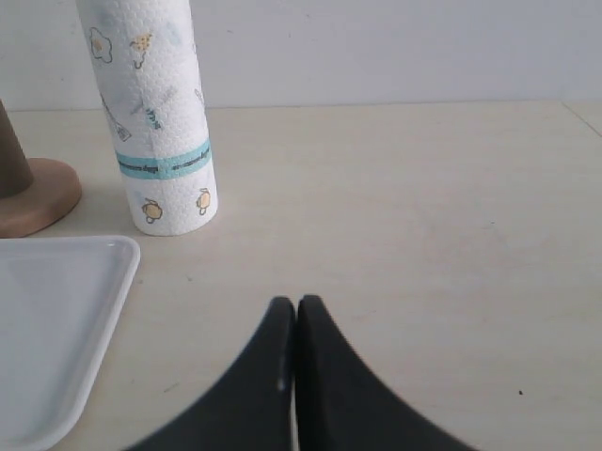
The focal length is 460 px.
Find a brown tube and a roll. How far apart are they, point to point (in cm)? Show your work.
Brown tube: pixel (15, 173), depth ≈ 45.7 cm
Roll: pixel (141, 39), depth ≈ 33.4 cm
Offset across the image ≈ 18.6 cm
Depth offset = 45.7 − 33.4 = 12.3 cm
Distance = √(offset across the image² + depth offset²) = √(18.6² + 12.3²) = 22.3 cm
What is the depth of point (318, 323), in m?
0.101
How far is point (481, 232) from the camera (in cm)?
42.2
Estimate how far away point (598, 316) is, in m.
0.342
